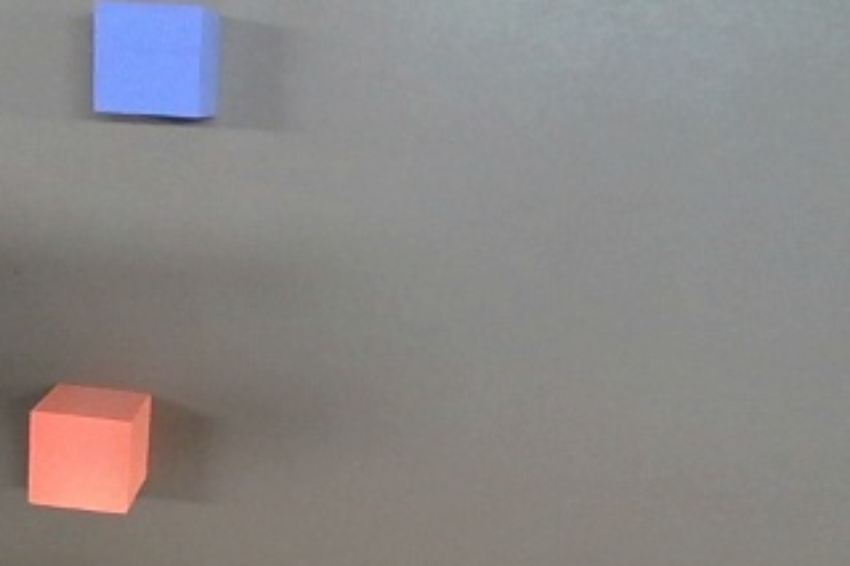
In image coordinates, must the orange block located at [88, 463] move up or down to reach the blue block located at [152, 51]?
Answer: up
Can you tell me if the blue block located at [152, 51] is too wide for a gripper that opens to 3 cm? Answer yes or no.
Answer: yes
